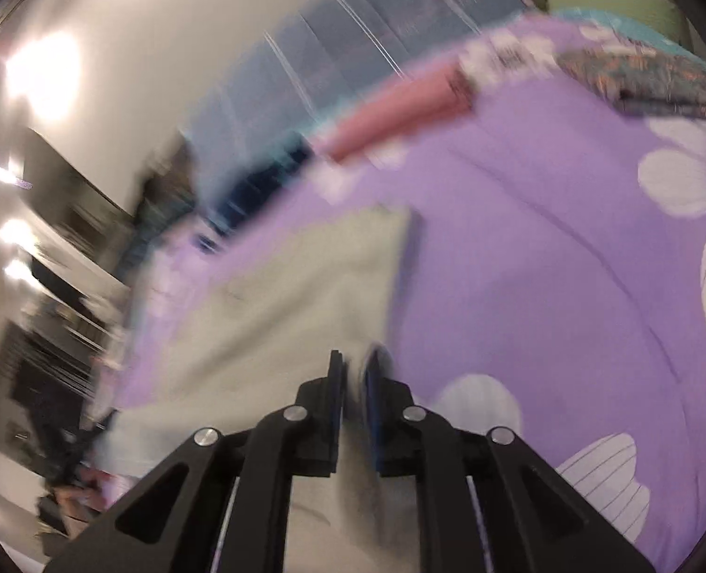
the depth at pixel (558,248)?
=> 12.6 cm
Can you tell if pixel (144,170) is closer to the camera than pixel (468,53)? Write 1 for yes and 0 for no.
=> 0
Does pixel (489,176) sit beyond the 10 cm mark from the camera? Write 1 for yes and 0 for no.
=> 1
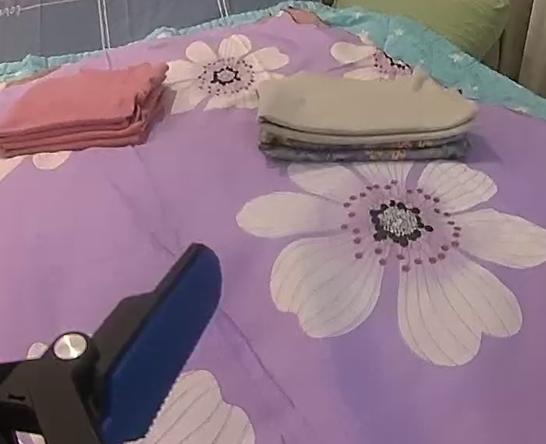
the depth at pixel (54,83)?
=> 67.2 cm
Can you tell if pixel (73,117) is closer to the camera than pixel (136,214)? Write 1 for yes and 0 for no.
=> 0
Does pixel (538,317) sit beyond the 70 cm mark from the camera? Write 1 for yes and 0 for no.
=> 0
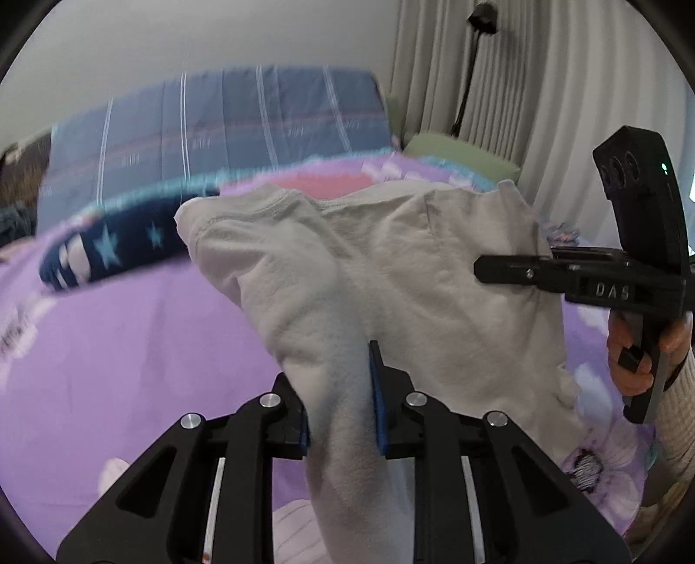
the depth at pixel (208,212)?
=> 11.4 cm
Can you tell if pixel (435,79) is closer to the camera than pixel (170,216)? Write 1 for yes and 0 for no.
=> 0
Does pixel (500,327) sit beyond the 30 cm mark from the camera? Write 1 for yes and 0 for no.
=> 0
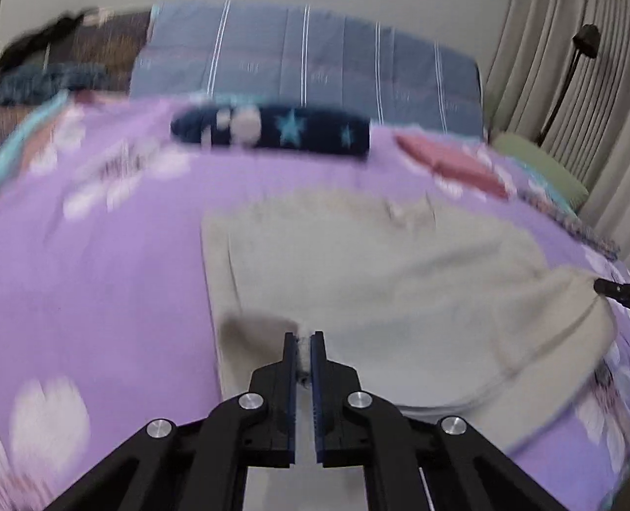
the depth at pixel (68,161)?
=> 38.9 cm
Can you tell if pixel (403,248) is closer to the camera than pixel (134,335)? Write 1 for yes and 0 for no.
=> 0
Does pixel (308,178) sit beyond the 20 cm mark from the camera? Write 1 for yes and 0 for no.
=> 1
